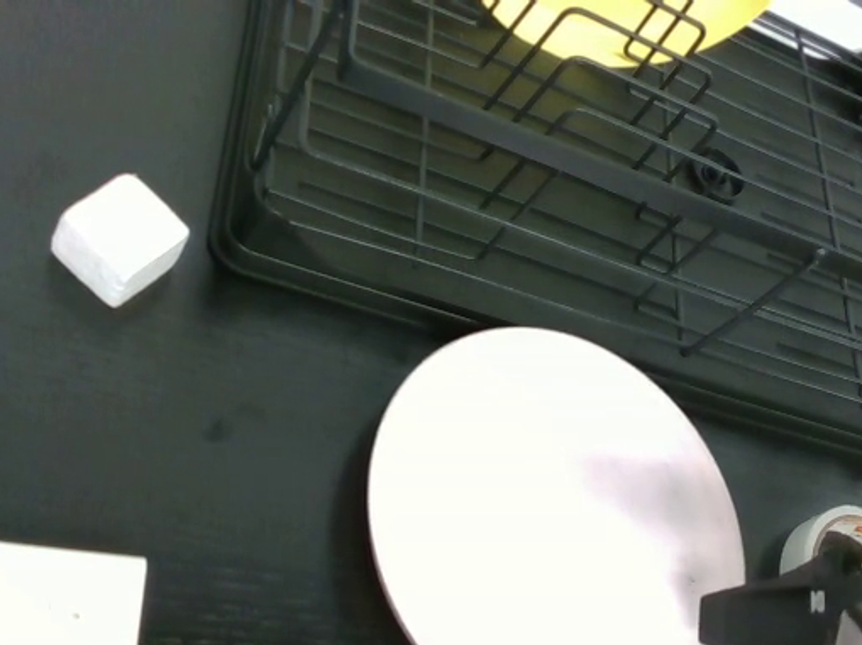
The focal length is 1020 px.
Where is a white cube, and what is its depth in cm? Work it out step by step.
Pixel: (119, 239)
Opposite edges: (78, 279), (159, 198)
Apparent span = √((159 - 78)² + (279 - 198)²) = 115 px
Actual span ≈ 4.7 cm
Depth = focal length × actual span / apparent span = 1020 × 4.7 / 115 = 41.7 cm
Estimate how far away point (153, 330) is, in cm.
42.9
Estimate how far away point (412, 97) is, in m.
0.366
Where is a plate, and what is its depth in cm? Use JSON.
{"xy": [551, 534], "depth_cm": 47.4}
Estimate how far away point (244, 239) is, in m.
0.453
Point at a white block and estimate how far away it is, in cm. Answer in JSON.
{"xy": [60, 625], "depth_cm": 33.6}
